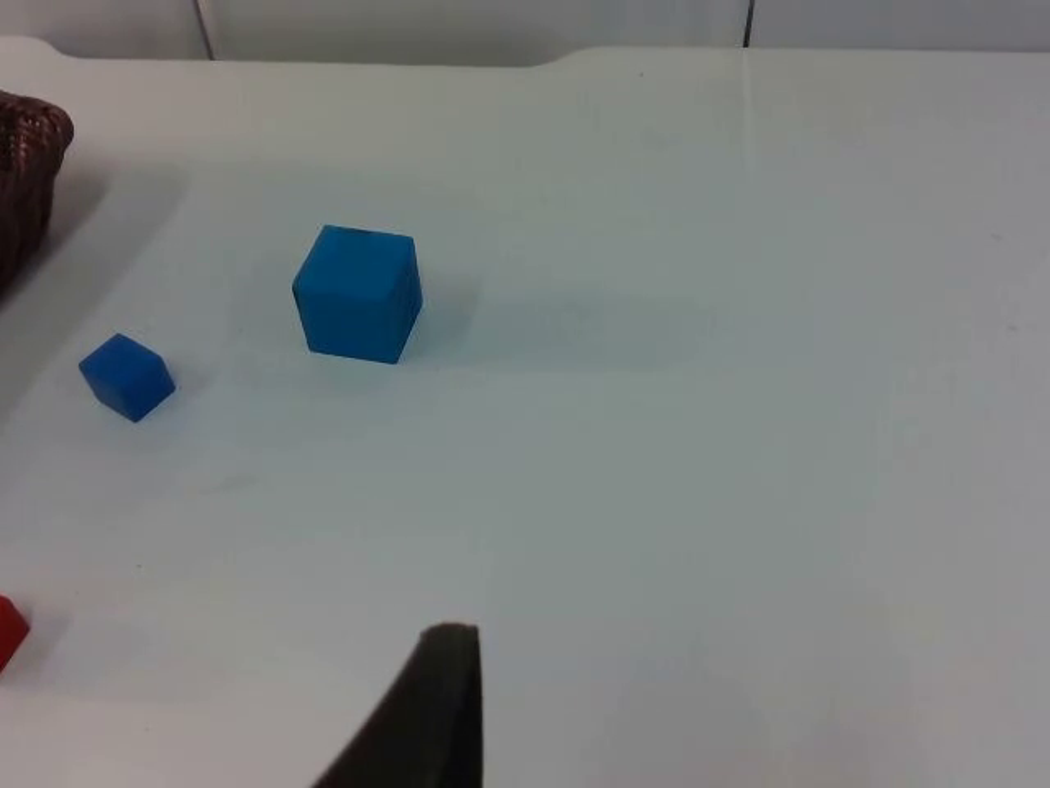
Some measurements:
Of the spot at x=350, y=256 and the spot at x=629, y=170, the spot at x=350, y=256 is higher.
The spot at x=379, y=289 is 5.0 centimeters above the table.
